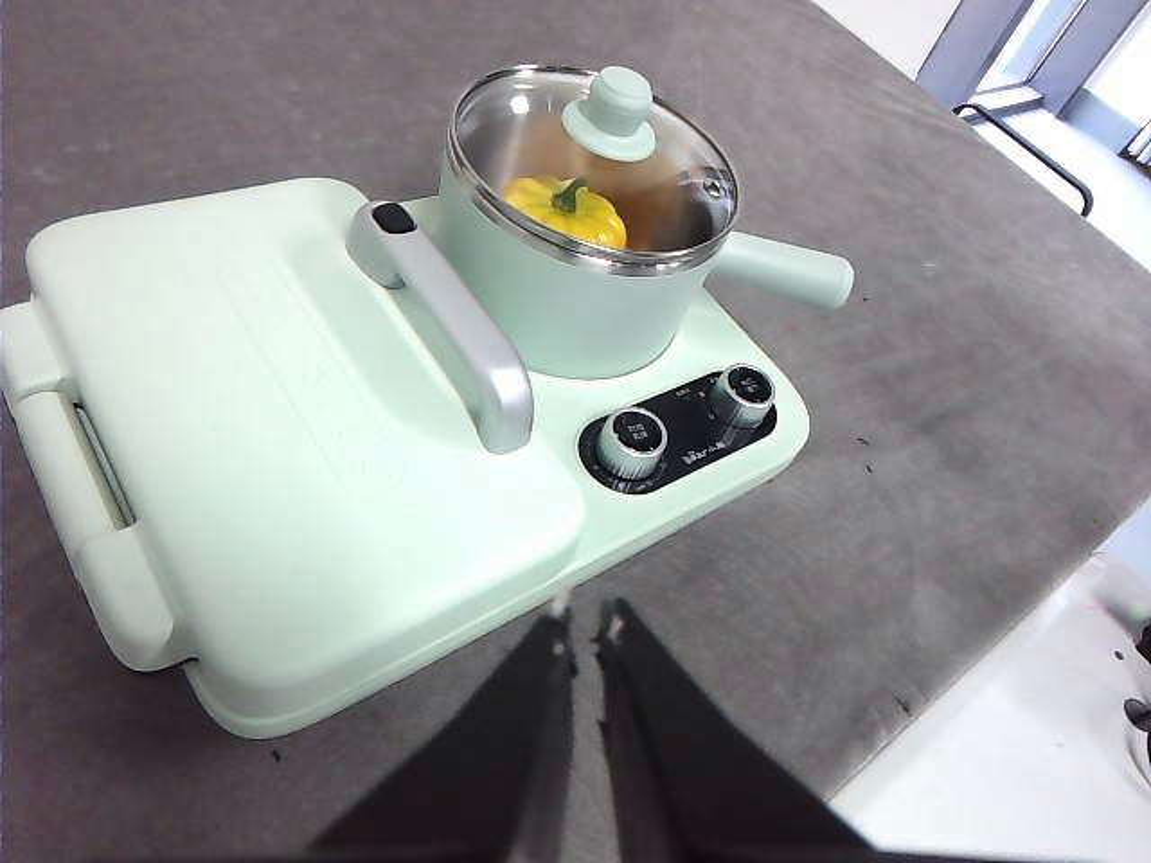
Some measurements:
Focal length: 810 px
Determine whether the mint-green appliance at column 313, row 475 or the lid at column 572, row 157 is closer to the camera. mint-green appliance
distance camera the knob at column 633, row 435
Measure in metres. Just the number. 0.416
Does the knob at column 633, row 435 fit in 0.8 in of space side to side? no
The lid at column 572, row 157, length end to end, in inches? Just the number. 6.0
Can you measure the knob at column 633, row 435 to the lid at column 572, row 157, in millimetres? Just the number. 147
